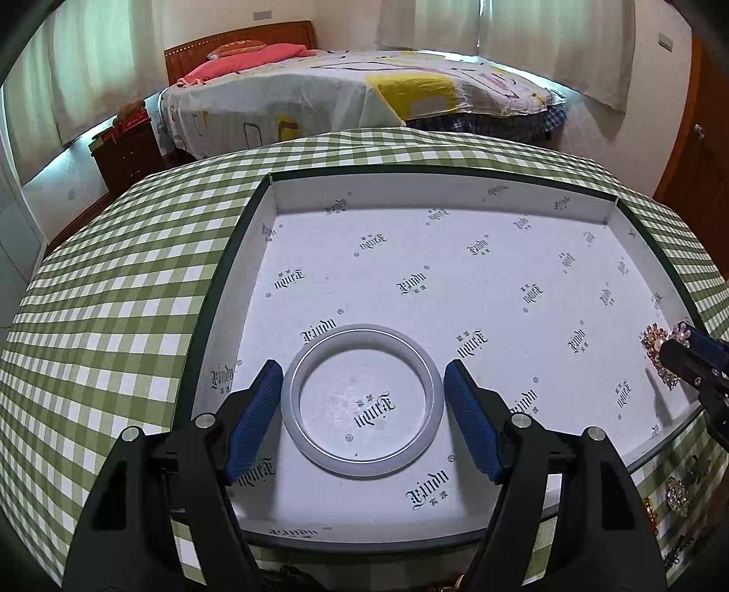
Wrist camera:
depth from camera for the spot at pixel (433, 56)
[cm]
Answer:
113.5 cm
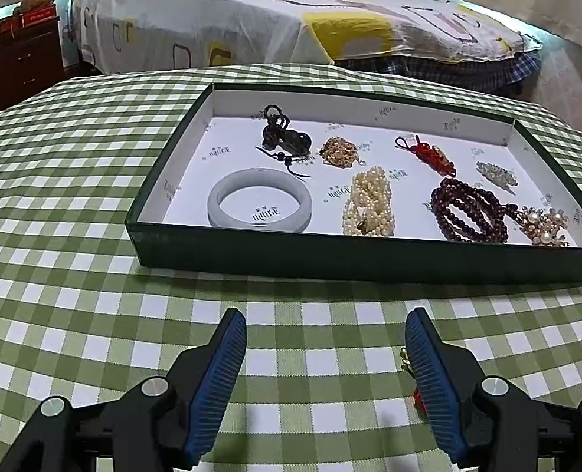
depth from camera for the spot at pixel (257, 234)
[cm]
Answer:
18.0 cm
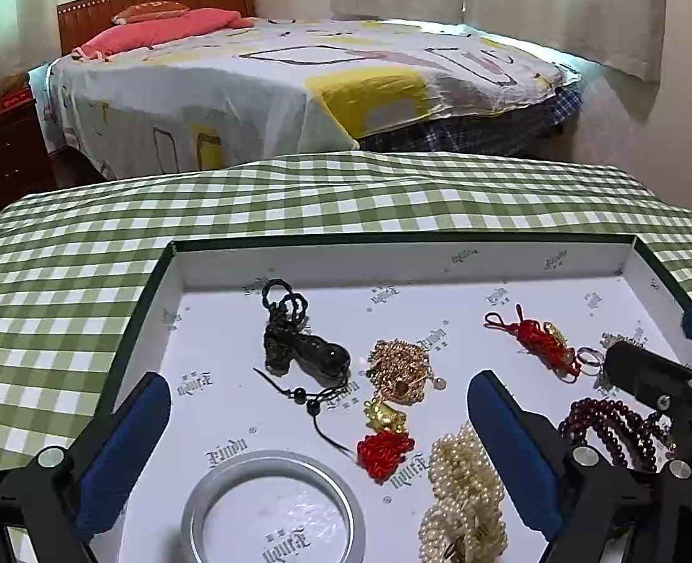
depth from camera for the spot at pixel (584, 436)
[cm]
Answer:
14.8 cm
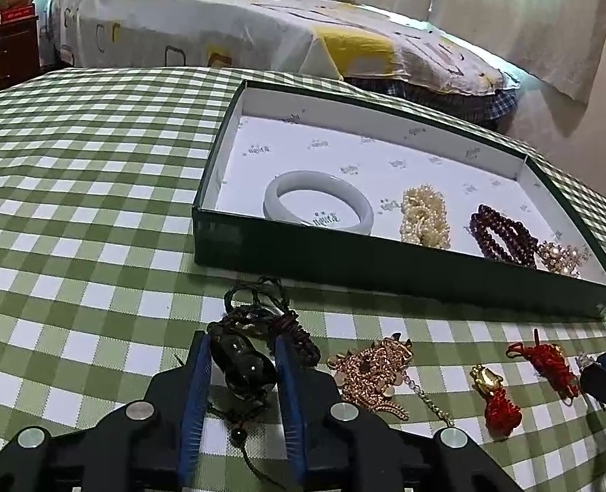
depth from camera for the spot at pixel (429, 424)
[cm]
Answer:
13.8 cm
